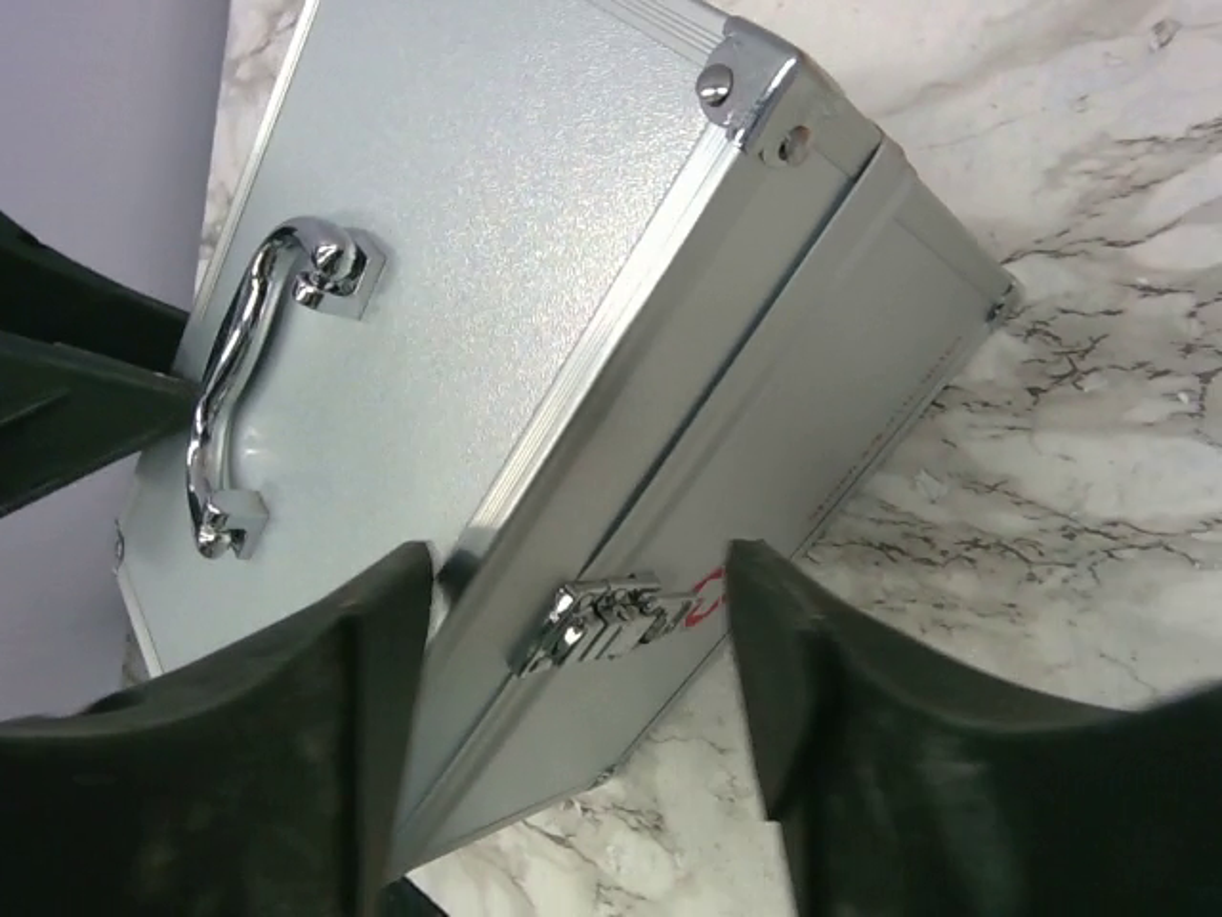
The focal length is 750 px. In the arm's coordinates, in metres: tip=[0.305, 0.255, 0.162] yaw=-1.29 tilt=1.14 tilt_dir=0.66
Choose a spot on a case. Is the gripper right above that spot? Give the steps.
Case: pixel (579, 297)
Spot straight below the gripper: (853, 553)
Offset right in the picture ≈ 0.013 m (as if seen from straight overhead; perspective puts the point's pixel left of the landing spot)
Offset up in the picture ≈ 0.046 m
Picture right, in the arm's axes = (cos(yaw), sin(yaw)) = (cos(-1.29), sin(-1.29)) = (0.277, -0.961)
Picture up, in the arm's axes = (-sin(yaw), cos(yaw)) = (0.961, 0.277)
Move = offset right × picture right + offset up × picture up = 0.013 × (0.277, -0.961) + 0.046 × (0.961, 0.277) = (0.048, 0.000) m
Goal = tip + move = (0.305, 0.255) + (0.048, 0.000) = (0.353, 0.255) m
Distance to move = √(0.048² + 0.000²) = 0.048 m
Lined up (within 0.02 m)? 0.048 ≥ 0.02, so no
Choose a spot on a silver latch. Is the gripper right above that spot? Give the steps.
Silver latch: pixel (600, 619)
Spot straight below the gripper: (853, 553)
Offset right in the picture ≈ -0.019 m
Offset up in the picture ≈ -0.015 m
Picture right, in the arm's axes = (cos(yaw), sin(yaw)) = (cos(-1.29), sin(-1.29)) = (0.277, -0.961)
Picture up, in the arm's axes = (-sin(yaw), cos(yaw)) = (0.961, 0.277)
Move = offset right × picture right + offset up × picture up = -0.019 × (0.277, -0.961) + (-0.015) × (0.961, 0.277) = (-0.020, 0.014) m
Goal = tip + move = (0.305, 0.255) + (-0.020, 0.014) = (0.285, 0.269) m
Distance to move = √((-0.020)² + 0.014²) = 0.024 m
Lined up (within 0.02 m)? 0.024 ≥ 0.02, so no
